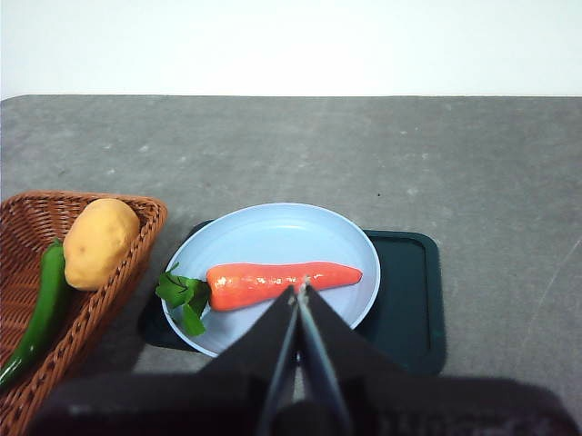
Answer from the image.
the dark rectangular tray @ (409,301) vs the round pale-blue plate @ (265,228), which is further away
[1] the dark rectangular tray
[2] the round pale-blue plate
2
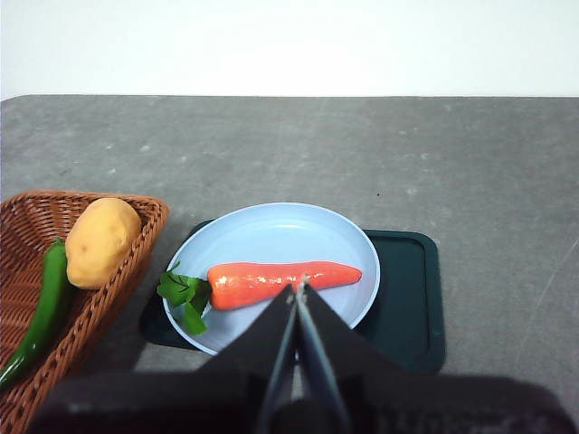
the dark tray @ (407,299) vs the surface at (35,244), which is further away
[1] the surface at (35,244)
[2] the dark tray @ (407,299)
1
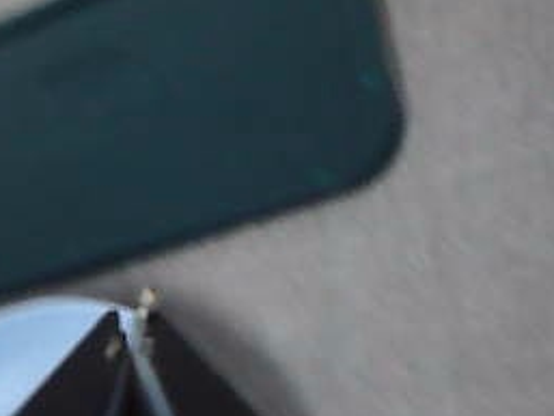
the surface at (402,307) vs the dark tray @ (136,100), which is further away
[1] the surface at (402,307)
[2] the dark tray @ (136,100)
2
